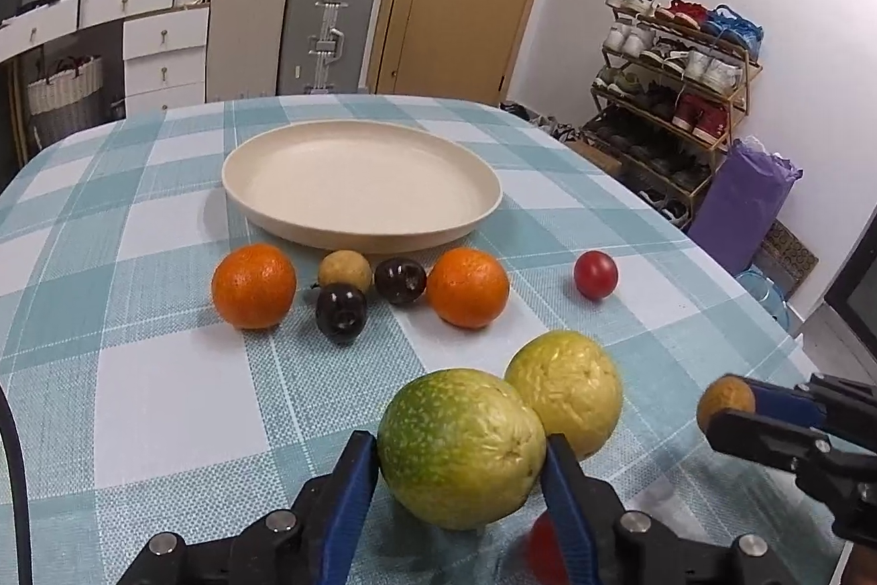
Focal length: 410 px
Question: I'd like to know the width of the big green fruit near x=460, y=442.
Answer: 4.8 cm

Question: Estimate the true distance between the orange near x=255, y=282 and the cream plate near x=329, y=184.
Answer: It comes to 17.4 cm.

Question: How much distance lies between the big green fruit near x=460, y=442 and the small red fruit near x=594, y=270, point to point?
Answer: Estimated: 20.6 cm.

